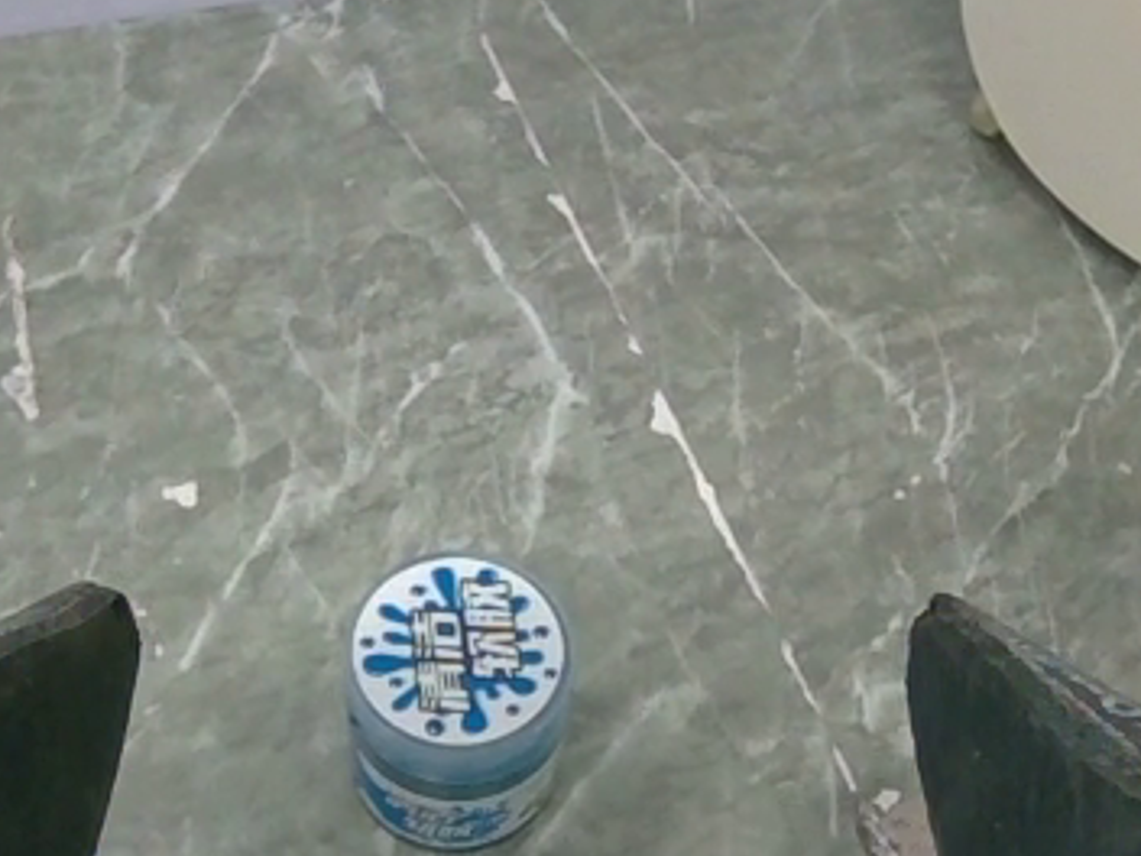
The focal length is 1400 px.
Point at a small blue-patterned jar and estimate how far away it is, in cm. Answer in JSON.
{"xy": [455, 650], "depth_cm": 38.4}
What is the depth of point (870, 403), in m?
0.544
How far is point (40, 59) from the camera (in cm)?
61.9
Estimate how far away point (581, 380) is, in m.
0.537
